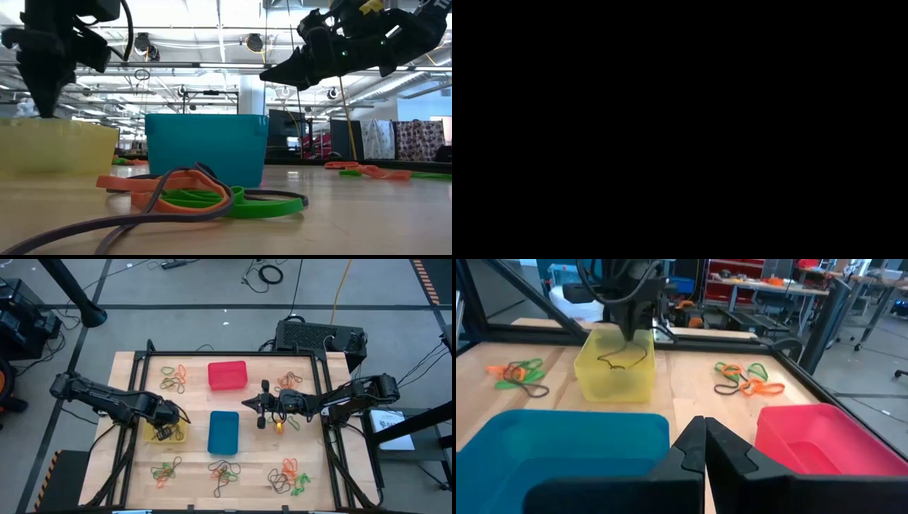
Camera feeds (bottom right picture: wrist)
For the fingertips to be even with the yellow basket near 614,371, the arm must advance two hundred forty millimetres.
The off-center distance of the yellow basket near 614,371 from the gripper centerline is one hundred fourteen millimetres to the left.
